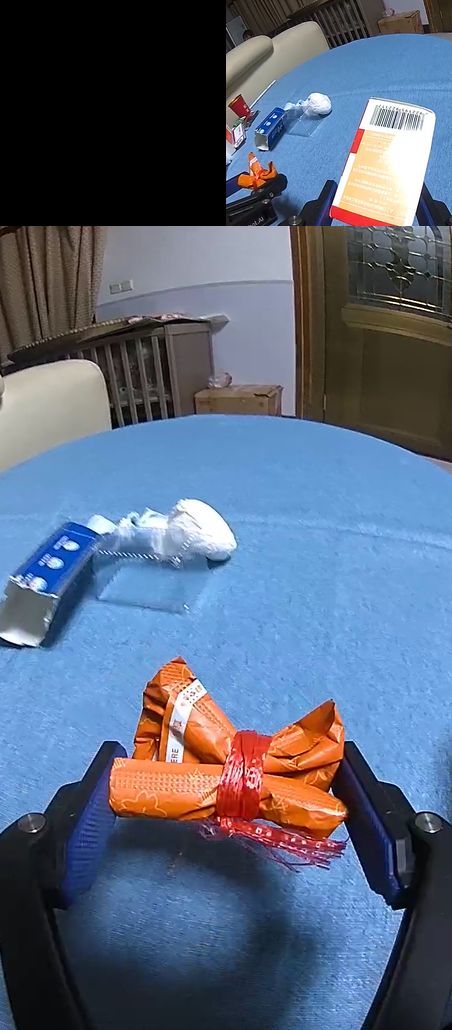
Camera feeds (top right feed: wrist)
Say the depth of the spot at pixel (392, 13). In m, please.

2.146 m

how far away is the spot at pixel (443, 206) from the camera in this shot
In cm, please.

7.2 cm

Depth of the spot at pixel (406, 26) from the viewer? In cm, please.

188.3 cm

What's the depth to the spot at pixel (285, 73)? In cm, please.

88.7 cm

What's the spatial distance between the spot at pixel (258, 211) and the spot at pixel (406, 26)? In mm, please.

2212 mm

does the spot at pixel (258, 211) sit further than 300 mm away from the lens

No

